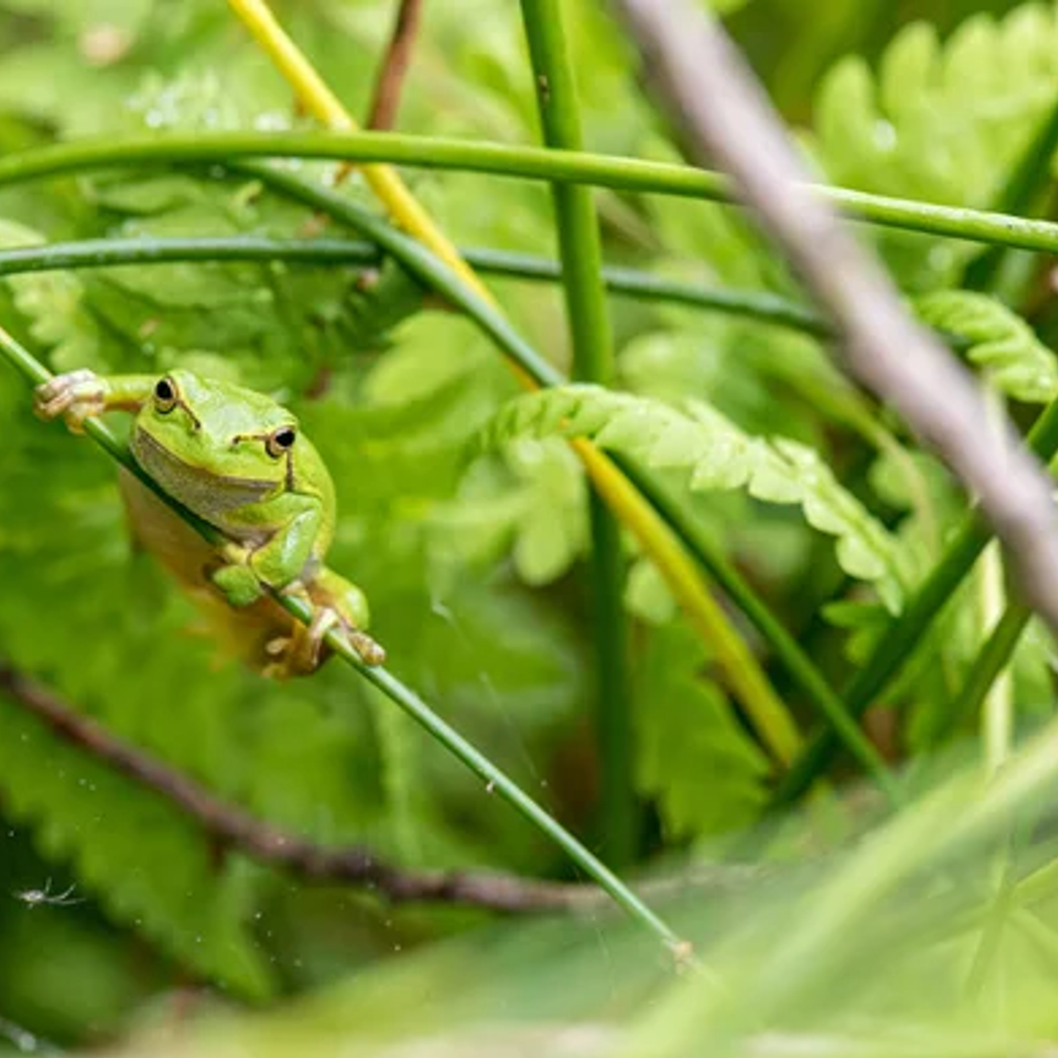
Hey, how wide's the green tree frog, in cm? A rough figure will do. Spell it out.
two centimetres
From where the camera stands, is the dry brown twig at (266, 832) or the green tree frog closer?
the green tree frog
